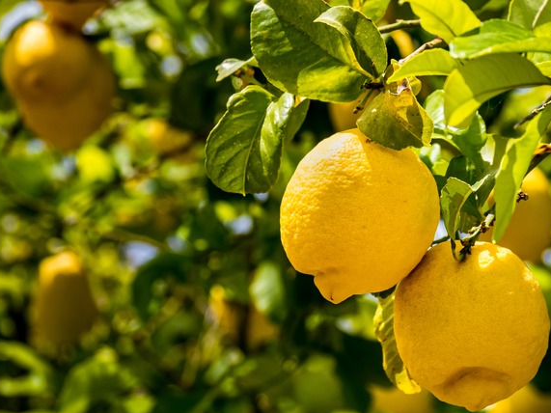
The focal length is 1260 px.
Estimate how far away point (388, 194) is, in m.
0.606
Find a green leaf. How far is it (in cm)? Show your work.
Position in the image: (514, 173)
Edges: (493, 239), (537, 115)
Span in the image = √((537 - 493)² + (239 - 115)²) = 132 px
Physical span ≈ 6.0 cm
Depth = focal length × physical span / span in the image = 1260 × 6.0 / 132 = 57.3 cm
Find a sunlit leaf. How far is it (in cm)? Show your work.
Position in the image: (485, 83)
Edges: (445, 102), (531, 63)
Span in the image = √((531 - 445)² + (102 - 63)²) = 94 px
Physical span ≈ 4.2 cm
Depth = focal length × physical span / span in the image = 1260 × 4.2 / 94 = 56.3 cm
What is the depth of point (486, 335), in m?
0.599
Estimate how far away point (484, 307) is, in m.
0.603
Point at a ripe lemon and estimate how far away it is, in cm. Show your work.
Position in the image: (358, 214)
Edges: (317, 288), (397, 151)
Span in the image = √((397 - 317)² + (288 - 151)²) = 159 px
Physical span ≈ 7.7 cm
Depth = focal length × physical span / span in the image = 1260 × 7.7 / 159 = 61.0 cm
